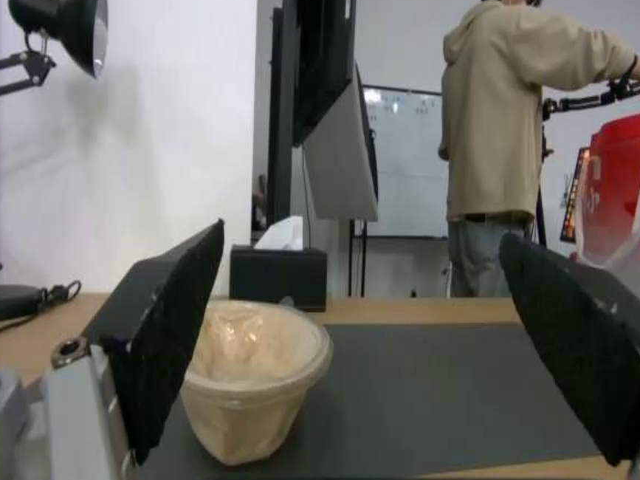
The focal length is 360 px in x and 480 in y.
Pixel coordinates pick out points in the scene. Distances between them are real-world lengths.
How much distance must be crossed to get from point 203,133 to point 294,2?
0.384 metres

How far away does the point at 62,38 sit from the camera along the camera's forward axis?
2.074ft

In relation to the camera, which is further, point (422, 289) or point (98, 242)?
point (422, 289)

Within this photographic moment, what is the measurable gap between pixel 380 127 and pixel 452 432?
8.888 ft

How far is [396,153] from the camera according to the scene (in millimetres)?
2937

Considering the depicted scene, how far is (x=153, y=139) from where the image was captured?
2.712 feet

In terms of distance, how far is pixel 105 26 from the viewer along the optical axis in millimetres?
691

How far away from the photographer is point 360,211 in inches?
79.58

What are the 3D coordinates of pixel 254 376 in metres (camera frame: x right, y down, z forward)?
(-0.067, 0.105, 0.370)

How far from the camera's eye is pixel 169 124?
831 millimetres

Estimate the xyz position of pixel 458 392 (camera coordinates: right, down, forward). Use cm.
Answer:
(16.8, 13.7, 42.2)

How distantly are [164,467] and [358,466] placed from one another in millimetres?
154

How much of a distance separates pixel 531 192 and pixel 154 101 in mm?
1264

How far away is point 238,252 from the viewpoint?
2.309 feet

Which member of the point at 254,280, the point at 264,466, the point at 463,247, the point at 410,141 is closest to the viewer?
the point at 264,466

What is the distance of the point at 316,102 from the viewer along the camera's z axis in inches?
39.60

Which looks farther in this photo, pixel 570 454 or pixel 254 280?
pixel 254 280

